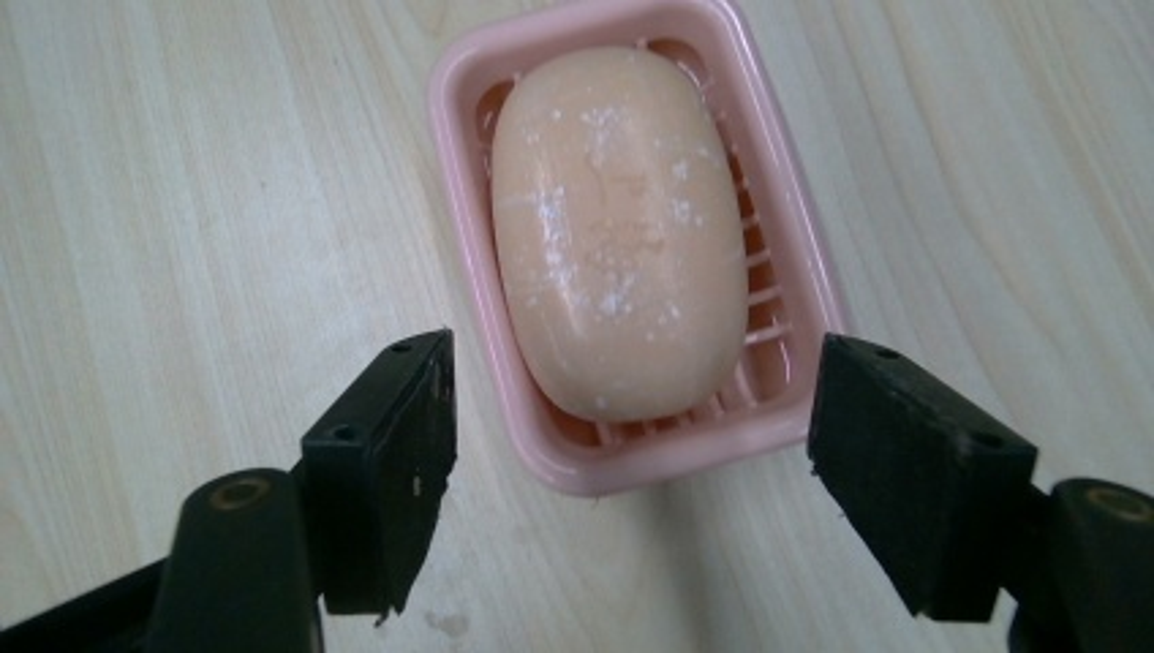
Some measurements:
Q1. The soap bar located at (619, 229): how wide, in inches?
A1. 2.2 in

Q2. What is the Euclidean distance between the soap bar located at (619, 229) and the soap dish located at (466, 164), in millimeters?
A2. 44 mm

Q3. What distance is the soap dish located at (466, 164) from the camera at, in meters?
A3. 0.148 m

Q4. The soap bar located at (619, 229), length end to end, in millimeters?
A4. 90 mm

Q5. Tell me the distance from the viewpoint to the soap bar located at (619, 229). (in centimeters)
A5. 13.3 cm

